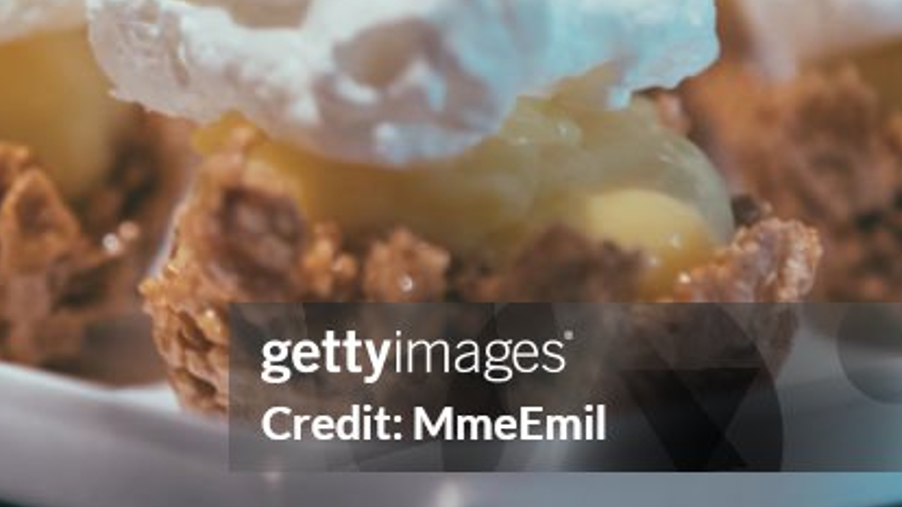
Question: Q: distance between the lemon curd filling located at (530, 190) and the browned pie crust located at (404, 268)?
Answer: 1.2 cm.

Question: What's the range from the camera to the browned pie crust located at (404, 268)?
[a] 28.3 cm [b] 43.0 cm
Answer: a

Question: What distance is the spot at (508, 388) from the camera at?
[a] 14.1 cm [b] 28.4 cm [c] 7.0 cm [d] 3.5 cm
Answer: b

